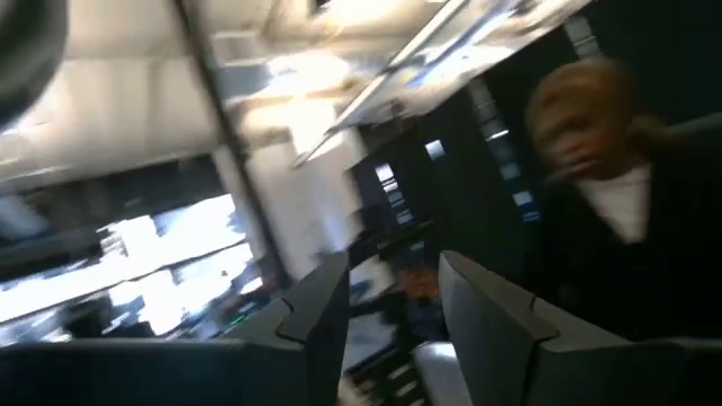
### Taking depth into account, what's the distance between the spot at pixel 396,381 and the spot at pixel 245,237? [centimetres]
Somewhere around 334.1 centimetres.

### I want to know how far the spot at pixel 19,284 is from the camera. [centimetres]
344.7 centimetres from the camera.

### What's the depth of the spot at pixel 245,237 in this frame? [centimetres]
Its depth is about 391.2 centimetres.

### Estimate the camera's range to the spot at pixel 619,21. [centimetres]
About 138.0 centimetres from the camera.

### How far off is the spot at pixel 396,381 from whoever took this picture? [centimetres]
Looks like 85.2 centimetres.

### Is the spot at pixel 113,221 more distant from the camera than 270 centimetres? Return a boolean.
true

